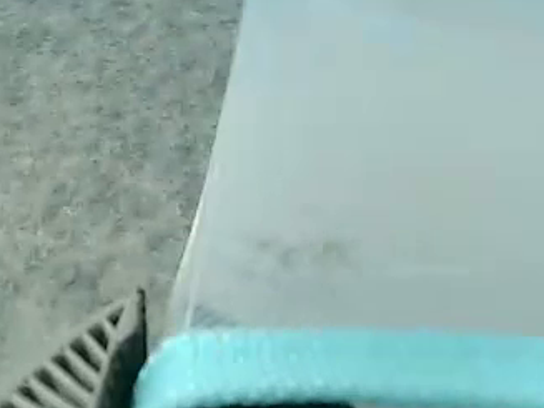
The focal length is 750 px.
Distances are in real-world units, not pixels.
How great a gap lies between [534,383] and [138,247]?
0.131 metres

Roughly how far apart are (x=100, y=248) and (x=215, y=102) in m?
0.057

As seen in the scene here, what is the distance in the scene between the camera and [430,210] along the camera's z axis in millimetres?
202

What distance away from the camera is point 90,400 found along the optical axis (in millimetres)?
96

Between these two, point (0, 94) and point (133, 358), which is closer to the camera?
point (133, 358)

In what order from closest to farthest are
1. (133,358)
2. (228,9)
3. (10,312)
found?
(133,358) < (10,312) < (228,9)

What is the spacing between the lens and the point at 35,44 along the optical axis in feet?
0.784

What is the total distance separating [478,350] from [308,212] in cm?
10.3

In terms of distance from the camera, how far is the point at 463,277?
19.4cm

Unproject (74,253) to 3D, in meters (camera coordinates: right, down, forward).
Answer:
(-0.055, 0.014, 0.207)

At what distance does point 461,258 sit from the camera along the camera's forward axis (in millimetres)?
196

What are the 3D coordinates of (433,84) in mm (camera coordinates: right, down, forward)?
(46, -34, 220)

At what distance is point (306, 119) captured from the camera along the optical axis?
0.214m

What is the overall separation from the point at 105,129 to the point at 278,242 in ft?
0.224

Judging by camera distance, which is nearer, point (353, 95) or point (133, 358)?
point (133, 358)

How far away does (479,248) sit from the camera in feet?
0.647

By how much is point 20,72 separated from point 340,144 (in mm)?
104

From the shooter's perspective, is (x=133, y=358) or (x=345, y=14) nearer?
(x=133, y=358)

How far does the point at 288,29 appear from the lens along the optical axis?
0.757ft

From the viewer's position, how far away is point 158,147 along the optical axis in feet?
0.726

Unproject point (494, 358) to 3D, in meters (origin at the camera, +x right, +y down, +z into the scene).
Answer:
(0.029, 0.020, 0.100)

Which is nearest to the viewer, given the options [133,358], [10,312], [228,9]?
[133,358]

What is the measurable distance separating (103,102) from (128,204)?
36mm
